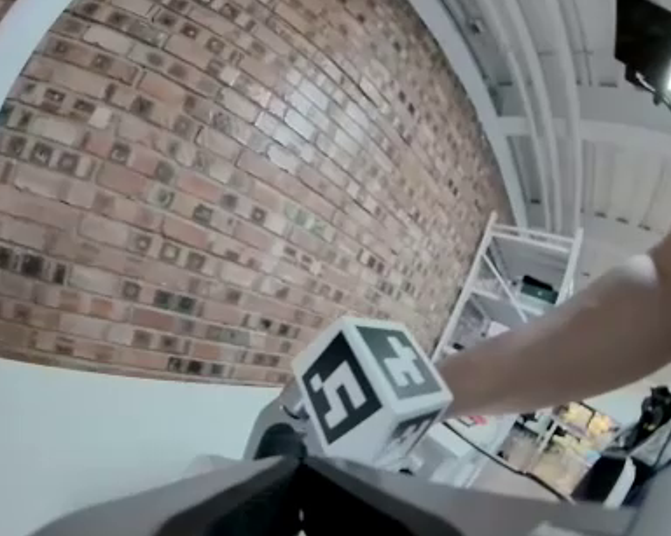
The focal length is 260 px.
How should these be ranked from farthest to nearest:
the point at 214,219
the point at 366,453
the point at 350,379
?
1. the point at 214,219
2. the point at 350,379
3. the point at 366,453

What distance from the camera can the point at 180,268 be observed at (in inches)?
23.18

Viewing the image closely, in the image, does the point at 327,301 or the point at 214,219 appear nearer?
the point at 214,219

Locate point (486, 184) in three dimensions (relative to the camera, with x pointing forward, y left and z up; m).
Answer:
(2.119, -1.243, 0.718)

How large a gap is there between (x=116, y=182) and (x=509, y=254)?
9.142 feet

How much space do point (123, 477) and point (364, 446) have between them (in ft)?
0.913

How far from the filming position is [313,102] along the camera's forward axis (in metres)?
0.809

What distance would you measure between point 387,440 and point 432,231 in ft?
5.045

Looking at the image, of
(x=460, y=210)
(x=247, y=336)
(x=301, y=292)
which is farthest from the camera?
(x=460, y=210)

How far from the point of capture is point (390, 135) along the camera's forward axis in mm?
1117

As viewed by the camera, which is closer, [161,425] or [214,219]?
[161,425]

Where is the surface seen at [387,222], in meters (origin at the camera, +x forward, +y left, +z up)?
(1.194, -0.227, 0.201)

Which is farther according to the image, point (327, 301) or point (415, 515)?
point (327, 301)

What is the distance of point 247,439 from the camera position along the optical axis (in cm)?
35.5

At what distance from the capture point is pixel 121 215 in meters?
0.474

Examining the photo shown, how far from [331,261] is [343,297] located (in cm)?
17.9

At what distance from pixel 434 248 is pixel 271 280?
1.115m

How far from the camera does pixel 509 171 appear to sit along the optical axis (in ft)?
7.885

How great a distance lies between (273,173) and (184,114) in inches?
11.25

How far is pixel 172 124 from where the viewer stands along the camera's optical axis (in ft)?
1.736

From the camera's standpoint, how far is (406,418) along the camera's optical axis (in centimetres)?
11.6

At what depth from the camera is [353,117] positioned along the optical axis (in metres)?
0.945

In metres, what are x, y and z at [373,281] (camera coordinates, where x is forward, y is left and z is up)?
(1.206, -0.170, -0.061)
